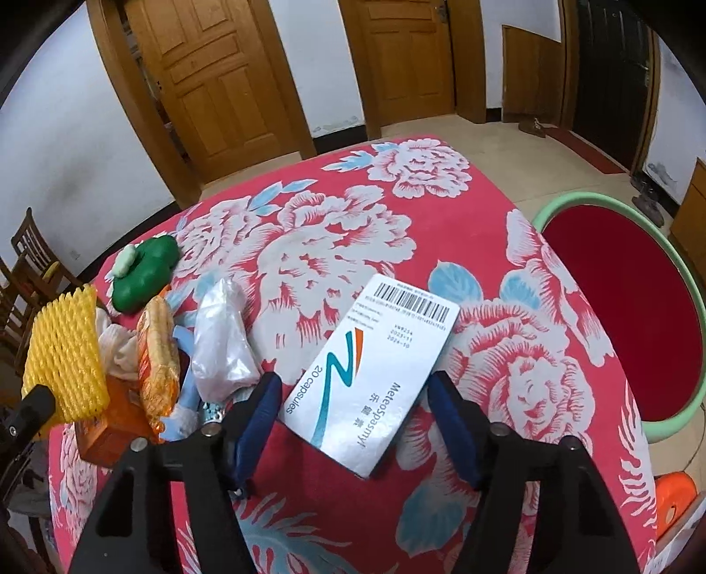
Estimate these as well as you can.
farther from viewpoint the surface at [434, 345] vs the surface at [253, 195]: the surface at [253, 195]
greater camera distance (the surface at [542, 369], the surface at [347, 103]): the surface at [347, 103]
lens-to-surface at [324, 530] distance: 9.2 centimeters
